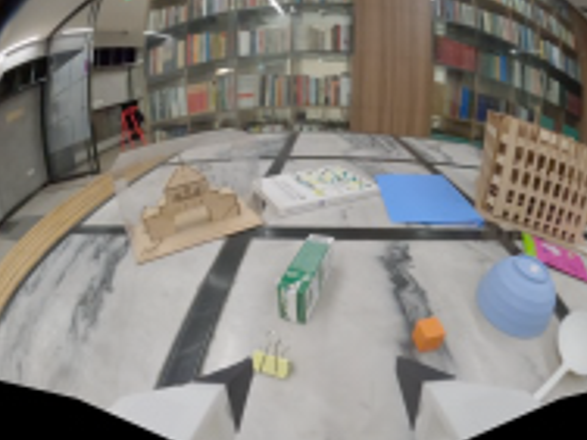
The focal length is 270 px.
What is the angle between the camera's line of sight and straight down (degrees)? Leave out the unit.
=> 62
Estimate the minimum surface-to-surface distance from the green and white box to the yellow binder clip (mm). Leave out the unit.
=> 31
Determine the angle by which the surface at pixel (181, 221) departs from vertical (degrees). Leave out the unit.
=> 0
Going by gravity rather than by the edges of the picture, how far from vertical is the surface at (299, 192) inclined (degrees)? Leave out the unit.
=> 87
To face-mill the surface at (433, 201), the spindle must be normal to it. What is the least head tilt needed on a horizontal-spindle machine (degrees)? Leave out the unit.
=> 88
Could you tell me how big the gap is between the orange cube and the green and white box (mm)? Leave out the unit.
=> 127
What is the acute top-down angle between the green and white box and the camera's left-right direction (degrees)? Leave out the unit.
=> 68
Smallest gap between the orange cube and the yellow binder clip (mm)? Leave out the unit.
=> 149
